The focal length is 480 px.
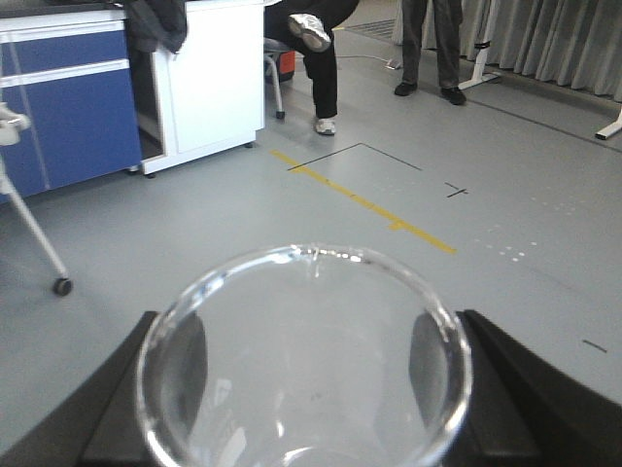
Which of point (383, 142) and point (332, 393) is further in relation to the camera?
point (383, 142)

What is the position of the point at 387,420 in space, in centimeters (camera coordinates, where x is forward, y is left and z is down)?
(10.8, -1.7, 4.6)

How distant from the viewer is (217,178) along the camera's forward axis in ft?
7.475

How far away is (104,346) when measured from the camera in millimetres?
1393

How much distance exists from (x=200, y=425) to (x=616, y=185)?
2.803 metres

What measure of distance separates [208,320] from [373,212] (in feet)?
6.563

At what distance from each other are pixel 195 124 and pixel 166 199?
415mm

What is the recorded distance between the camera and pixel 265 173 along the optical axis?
2.339 meters

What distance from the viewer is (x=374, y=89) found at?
3522mm

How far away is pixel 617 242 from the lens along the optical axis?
1.991 metres

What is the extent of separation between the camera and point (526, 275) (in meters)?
1.775

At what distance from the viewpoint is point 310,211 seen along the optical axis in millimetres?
2069

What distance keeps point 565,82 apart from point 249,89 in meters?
2.587

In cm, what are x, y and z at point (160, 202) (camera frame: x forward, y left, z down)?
(207.2, 64.0, -6.3)

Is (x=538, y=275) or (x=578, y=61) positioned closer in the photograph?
(x=538, y=275)

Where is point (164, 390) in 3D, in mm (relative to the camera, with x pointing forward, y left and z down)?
(93, 28, 33)

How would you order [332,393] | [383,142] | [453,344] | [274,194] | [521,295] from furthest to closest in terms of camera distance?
[383,142] > [274,194] > [521,295] > [332,393] > [453,344]

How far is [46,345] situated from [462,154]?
214.8cm

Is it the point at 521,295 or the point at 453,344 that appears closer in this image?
the point at 453,344

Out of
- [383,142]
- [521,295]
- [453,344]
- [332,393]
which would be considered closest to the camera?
[453,344]

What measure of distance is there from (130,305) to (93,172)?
0.772m

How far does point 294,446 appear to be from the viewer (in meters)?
0.115

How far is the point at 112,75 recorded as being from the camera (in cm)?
191.2
